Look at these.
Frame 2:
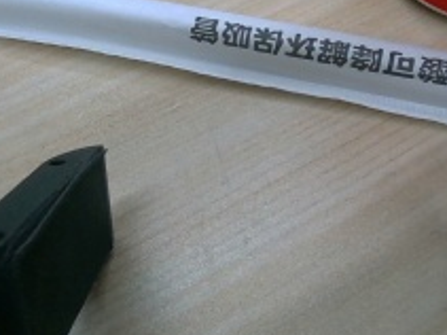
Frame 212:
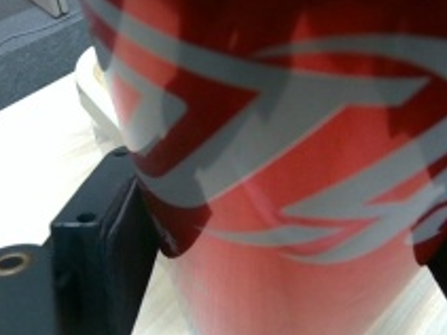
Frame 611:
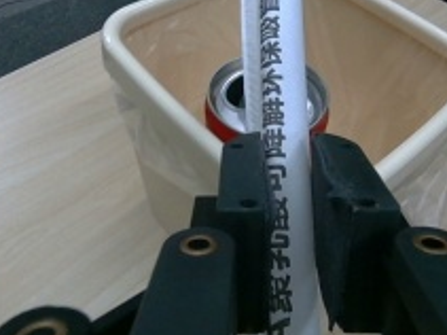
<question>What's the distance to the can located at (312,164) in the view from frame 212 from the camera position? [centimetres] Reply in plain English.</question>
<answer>Close to 5.0 centimeters.</answer>
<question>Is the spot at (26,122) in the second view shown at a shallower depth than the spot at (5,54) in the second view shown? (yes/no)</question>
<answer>yes</answer>
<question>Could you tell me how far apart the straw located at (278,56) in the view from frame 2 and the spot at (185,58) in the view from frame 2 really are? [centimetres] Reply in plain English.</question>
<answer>Close to 2.5 centimeters.</answer>
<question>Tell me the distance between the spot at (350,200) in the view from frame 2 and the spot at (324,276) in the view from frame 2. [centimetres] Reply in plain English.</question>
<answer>Somewhere around 1.9 centimeters.</answer>
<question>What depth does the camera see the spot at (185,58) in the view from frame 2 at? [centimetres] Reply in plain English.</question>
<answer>That's 12.2 centimeters.</answer>
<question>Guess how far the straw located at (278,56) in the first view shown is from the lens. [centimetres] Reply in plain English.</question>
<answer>Close to 11.5 centimeters.</answer>
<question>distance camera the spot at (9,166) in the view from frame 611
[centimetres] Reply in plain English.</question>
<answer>It's roughly 36.5 centimeters from the lens.</answer>
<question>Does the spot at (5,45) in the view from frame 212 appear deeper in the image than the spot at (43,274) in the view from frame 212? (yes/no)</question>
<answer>yes</answer>
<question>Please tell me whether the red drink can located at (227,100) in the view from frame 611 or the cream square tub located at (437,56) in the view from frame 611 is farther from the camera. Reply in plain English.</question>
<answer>That would be the cream square tub.</answer>
